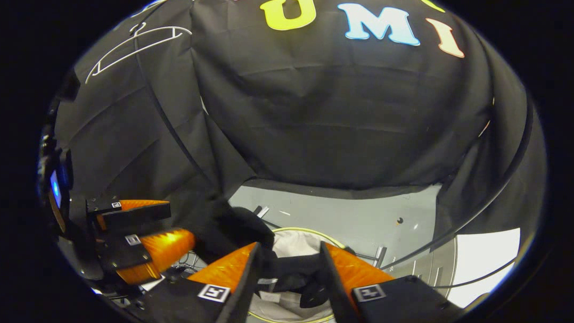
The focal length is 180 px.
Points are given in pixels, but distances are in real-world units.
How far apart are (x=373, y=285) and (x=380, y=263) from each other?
0.94 m

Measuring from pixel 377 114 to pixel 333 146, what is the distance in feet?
0.98

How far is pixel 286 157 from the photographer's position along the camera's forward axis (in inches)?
39.40

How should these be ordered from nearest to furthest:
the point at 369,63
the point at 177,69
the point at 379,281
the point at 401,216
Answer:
the point at 379,281, the point at 369,63, the point at 177,69, the point at 401,216

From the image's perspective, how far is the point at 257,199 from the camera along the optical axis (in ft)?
4.17

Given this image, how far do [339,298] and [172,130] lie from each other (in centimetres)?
66.5

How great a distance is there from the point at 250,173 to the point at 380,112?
87.9 centimetres

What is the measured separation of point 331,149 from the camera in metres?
0.89

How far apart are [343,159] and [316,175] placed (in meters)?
0.23

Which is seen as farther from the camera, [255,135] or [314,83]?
[255,135]

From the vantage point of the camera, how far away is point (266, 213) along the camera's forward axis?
1.16 metres

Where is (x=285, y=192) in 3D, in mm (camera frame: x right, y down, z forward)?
(-15, 268, 1259)

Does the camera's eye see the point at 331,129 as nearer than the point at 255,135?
Yes

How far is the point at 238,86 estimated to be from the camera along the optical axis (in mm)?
762

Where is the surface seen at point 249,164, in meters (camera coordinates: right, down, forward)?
(-0.245, 0.022, 1.108)

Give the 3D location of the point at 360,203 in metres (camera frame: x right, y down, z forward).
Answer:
(0.486, 0.307, 1.021)

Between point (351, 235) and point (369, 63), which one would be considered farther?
point (351, 235)

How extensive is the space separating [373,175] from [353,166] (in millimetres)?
149

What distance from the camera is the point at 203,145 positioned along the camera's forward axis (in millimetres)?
968

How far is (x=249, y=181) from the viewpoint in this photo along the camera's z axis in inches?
47.93

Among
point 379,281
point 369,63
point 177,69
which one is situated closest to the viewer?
point 379,281

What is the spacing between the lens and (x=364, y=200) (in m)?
1.02

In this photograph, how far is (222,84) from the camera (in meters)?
0.77
